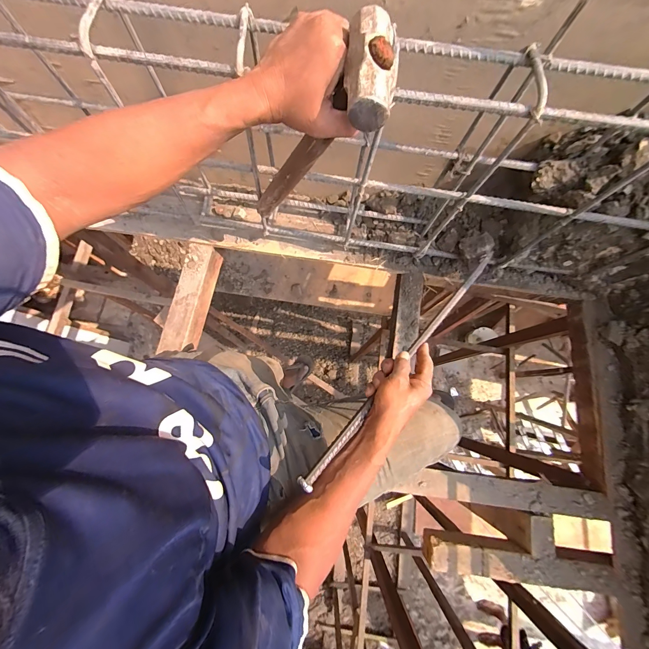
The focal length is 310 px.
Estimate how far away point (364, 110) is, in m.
0.364
